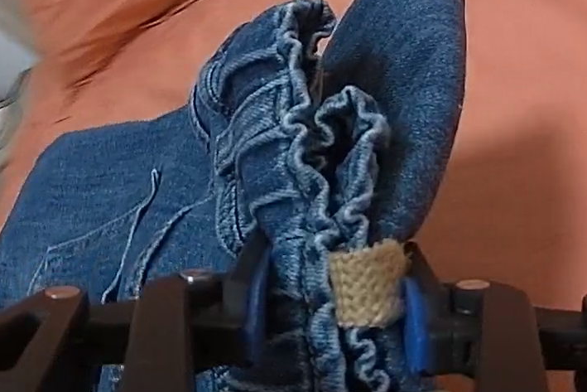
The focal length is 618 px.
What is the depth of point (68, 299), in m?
0.084
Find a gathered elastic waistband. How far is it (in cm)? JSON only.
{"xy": [310, 144], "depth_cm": 13.8}
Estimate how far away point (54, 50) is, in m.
0.990
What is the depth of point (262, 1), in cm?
69.7
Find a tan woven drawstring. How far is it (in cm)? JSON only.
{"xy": [364, 285], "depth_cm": 11.7}
